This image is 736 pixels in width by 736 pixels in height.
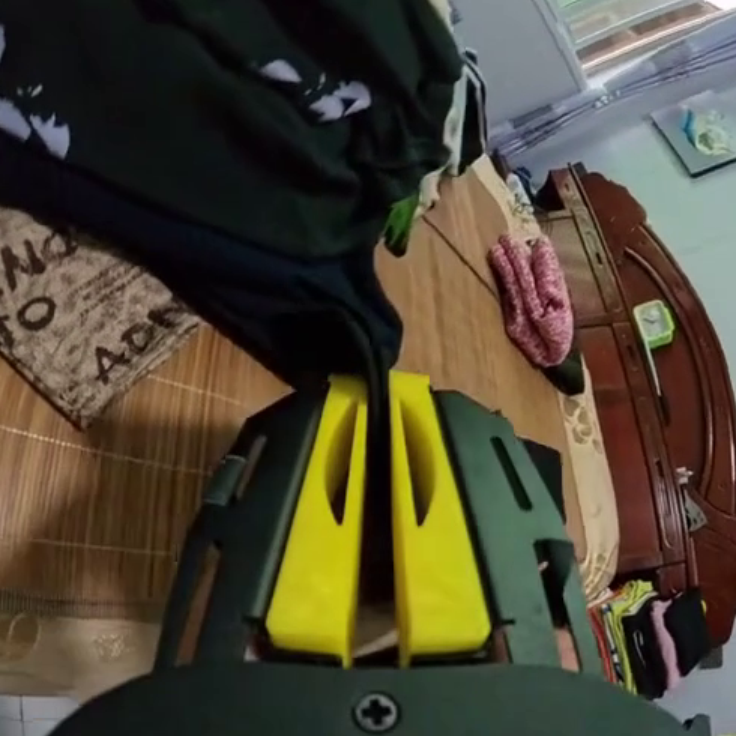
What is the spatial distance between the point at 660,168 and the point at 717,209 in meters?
0.527

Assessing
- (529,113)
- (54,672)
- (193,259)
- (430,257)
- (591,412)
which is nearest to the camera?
(54,672)

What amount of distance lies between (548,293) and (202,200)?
3.940 ft

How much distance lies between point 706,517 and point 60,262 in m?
2.367

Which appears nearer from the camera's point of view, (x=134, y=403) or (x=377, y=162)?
(x=134, y=403)

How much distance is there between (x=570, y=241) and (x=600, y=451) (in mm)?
1277

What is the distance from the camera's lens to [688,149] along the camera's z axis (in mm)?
2174

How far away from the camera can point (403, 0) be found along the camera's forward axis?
41.8cm

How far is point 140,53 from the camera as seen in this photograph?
279mm

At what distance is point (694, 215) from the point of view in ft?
6.904

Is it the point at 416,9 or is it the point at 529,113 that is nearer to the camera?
the point at 416,9

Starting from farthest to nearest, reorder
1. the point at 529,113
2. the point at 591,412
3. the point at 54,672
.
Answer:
the point at 529,113, the point at 591,412, the point at 54,672

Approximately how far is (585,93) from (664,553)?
300.9 cm

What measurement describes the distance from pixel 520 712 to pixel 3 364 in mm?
427

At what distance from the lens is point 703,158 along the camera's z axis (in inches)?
82.46

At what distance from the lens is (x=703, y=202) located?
2086 millimetres

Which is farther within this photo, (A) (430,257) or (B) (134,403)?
(A) (430,257)

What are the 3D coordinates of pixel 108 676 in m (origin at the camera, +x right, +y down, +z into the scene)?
(-0.257, 0.300, 0.304)

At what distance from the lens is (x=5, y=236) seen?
30.4cm

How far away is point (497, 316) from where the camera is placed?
4.498ft

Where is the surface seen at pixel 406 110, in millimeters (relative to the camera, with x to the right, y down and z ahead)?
(54, -370, 547)

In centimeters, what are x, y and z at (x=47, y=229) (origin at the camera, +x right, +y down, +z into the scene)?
(-32.5, -14.3, 34.7)

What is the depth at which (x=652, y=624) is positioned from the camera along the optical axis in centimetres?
116.9
